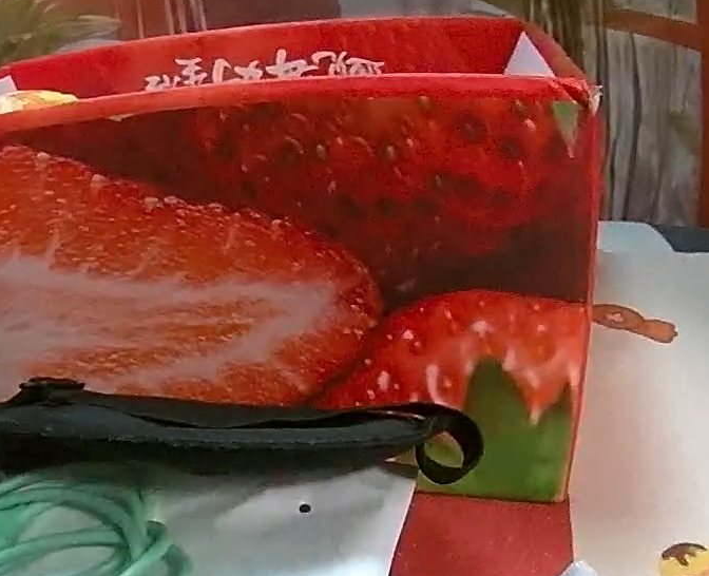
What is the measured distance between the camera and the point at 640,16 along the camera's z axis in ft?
1.850

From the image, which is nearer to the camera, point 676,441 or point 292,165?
point 292,165

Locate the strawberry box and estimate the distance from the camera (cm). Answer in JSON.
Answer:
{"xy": [199, 258], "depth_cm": 22.6}

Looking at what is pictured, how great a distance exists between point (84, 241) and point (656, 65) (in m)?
0.501

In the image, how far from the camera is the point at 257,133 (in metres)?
0.208

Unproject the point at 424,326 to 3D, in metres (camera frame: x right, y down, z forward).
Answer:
(0.020, 0.010, 0.224)

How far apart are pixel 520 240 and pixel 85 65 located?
1.068 ft

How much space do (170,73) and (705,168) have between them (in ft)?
1.372

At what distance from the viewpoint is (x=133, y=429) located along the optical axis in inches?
6.59

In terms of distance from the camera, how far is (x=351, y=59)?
415 millimetres

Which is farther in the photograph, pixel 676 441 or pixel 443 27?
pixel 443 27

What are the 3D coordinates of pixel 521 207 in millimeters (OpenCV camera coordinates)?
(44, -22, 205)

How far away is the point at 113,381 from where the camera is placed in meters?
0.250

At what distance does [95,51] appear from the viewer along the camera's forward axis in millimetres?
435

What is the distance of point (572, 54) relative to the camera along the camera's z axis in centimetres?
58.9

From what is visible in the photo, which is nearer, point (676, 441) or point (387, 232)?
point (387, 232)

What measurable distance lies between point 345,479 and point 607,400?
16.6cm

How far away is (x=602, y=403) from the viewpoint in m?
0.296
